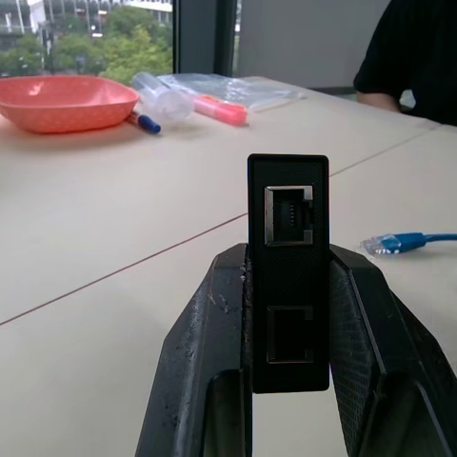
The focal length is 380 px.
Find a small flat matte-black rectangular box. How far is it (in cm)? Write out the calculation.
Location: (288, 270)
Opposite edges: (288, 155), (291, 391)
Apparent size = sqrt((291 - 288)^2 + (391 - 155)^2) = 236 px
True size ≈ 5.6 cm
Distance = focal length * true size / apparent size = 380 * 5.6 / 236 = 9.0 cm
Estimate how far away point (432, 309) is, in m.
0.224
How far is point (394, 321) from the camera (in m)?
0.065
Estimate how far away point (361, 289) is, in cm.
7.0
